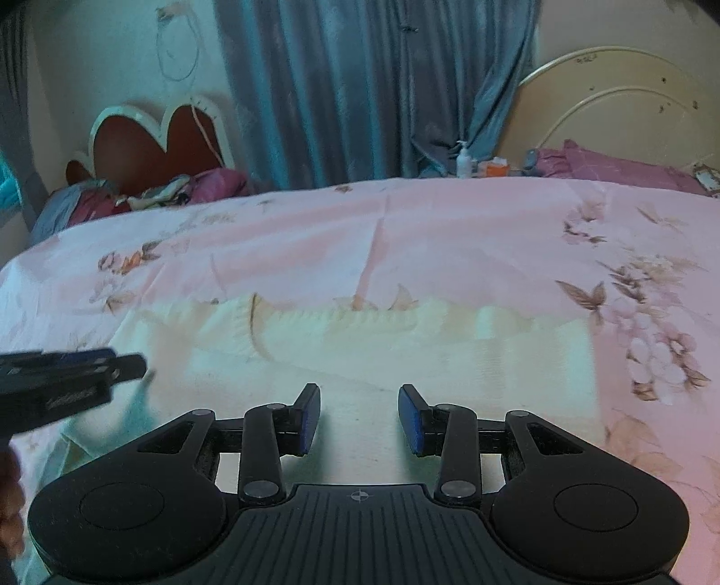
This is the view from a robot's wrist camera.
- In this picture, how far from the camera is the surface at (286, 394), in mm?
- 208mm
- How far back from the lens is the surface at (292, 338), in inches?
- 9.8in
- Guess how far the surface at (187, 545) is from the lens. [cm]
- 3.8cm
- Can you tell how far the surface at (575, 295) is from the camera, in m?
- 0.247m
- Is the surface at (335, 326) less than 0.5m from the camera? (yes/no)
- Yes
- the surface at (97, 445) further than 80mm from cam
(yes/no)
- Yes
